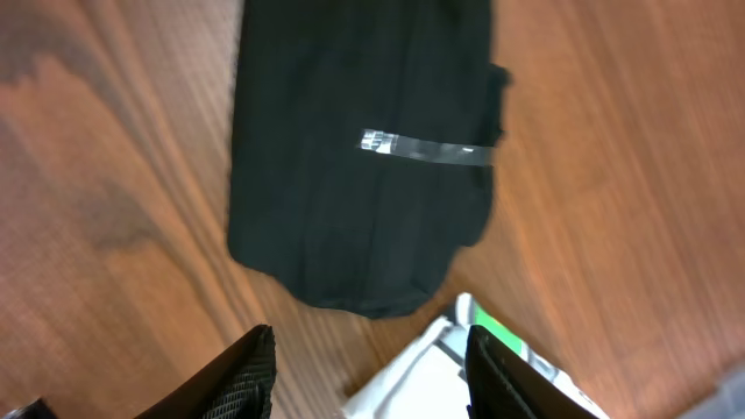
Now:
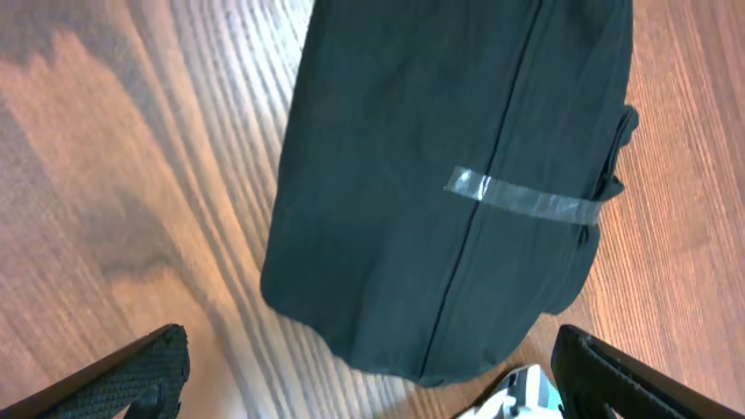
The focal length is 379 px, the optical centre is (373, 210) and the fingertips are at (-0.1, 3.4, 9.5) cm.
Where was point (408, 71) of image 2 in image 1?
[318, 58]
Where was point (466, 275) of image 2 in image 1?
[384, 216]
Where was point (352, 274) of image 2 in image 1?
[294, 225]
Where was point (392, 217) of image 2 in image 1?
[319, 174]
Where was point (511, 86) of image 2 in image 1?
[401, 62]
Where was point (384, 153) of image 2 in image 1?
[306, 124]
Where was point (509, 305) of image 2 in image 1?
[425, 238]
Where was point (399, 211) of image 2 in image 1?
[324, 169]
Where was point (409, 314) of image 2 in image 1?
[344, 253]
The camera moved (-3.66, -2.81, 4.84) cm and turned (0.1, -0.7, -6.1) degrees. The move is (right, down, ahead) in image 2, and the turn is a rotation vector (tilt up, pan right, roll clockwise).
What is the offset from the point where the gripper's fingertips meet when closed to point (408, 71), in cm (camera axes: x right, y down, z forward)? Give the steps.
In image 1: (318, 58)
Lens distortion: small
Corrected for the turn = (318, 58) rotated by (-0.1, 0.7, 6.1) degrees = (339, 54)
Shift in x = 339 - 408 = -69 px
Pixels from centre = 339 - 373 = -34 px
Depth = (focal length * move right - pixels from centre * move ahead) / shift = (379 * (-3.66) - (-34) * 4.84) / (-69) = (-1387.14 - (-164.56)) / (-69) = -1222.58 / (-69) = 17.7 cm
Right of the camera = (x - centre x) * depth / focal length = (408 - 373) * 17.7 / 379 = 1.6 cm
Down from the camera = (y - centre y) * depth / focal length = (71 - 210) * 17.7 / 379 = -6.5 cm
Offset = (right, down, depth) - fingertips = (1.6, -6.5, 17.7) - (-0.1, 3.4, 9.5) = (1.7, -9.9, 8.2) cm
Would closing now pinch that exact spot? no
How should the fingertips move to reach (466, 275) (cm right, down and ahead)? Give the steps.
In image 1: (384, 216)
Lens distortion: small
Corrected for the turn = (384, 216) rotated by (-0.1, 0.7, 6.1) degrees = (388, 218)
Shift in x = 388 - 466 = -78 px
Pixels from centre = 388 - 373 = 15 px
Depth = (focal length * move right - pixels from centre * move ahead) / shift = (379 * (-3.66) - 15 * 4.84) / (-78) = (-1387.14 - 72.6) / (-78) = -1459.74 / (-78) = 18.7 cm
Right of the camera = (x - centre x) * depth / focal length = (466 - 373) * 18.7 / 379 = 4.6 cm
Down from the camera = (y - centre y) * depth / focal length = (275 - 210) * 18.7 / 379 = 3.2 cm
Offset = (right, down, depth) - fingertips = (4.6, 3.2, 18.7) - (-0.1, 3.4, 9.5) = (4.7, -0.2, 9.2) cm
Would closing now pinch that exact spot? no
